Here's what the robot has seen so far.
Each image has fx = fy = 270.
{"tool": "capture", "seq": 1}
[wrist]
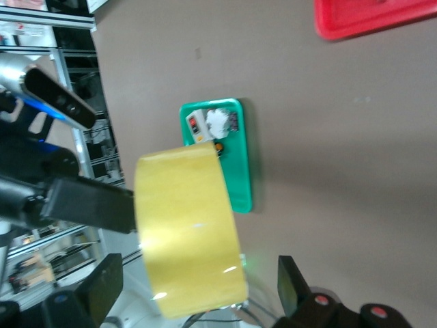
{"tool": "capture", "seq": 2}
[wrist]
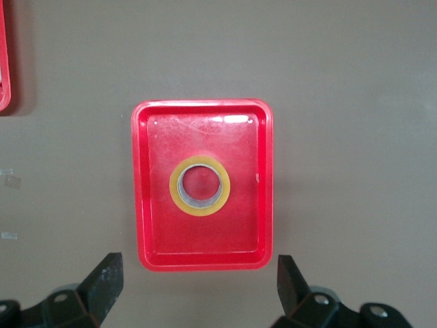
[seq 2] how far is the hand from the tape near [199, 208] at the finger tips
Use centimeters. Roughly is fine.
33 centimetres in a straight line.
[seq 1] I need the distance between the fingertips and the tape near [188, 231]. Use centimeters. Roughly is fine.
About 4 centimetres straight-line.
